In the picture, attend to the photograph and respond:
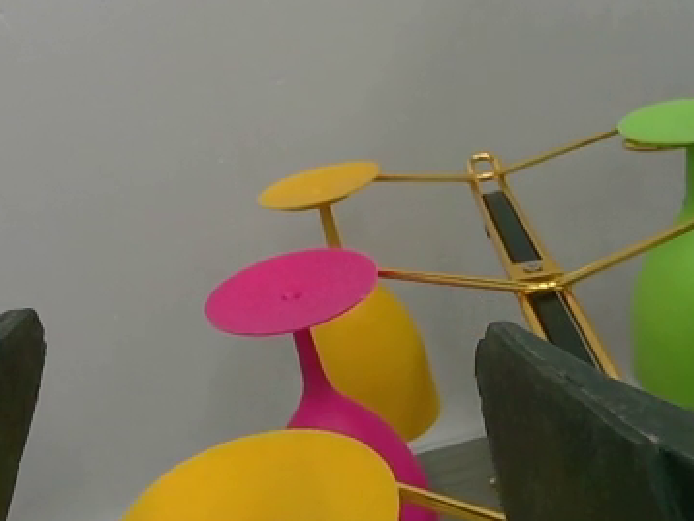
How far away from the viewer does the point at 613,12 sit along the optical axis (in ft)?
1.864

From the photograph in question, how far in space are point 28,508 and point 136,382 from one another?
0.559ft

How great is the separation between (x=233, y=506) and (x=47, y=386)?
487 mm

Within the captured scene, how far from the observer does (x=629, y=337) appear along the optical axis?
2.200 feet

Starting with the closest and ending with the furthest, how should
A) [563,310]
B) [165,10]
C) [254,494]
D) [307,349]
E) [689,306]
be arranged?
1. [254,494]
2. [563,310]
3. [307,349]
4. [689,306]
5. [165,10]

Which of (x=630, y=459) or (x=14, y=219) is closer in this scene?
(x=630, y=459)

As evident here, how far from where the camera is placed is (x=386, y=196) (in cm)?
60.1

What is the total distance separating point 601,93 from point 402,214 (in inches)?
6.87

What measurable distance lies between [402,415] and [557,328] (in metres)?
0.213

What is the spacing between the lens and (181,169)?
0.573m

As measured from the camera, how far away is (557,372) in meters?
0.116

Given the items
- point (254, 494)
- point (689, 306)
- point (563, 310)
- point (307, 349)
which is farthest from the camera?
point (689, 306)

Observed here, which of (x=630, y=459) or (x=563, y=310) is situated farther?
(x=563, y=310)

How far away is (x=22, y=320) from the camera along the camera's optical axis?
5.30 inches

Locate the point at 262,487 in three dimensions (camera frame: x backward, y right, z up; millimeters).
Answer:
(-201, -23, -60)

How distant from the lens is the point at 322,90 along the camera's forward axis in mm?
564

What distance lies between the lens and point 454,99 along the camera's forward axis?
0.579m

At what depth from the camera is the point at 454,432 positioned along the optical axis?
2.218 ft

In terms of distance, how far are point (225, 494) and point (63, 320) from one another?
1.488 feet

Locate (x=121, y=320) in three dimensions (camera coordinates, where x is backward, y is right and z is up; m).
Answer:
(-0.614, -0.187, -0.050)

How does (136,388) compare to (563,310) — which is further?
(136,388)

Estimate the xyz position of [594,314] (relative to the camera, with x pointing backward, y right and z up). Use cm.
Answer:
(-66.0, 20.6, -4.5)

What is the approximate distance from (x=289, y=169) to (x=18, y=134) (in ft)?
0.679
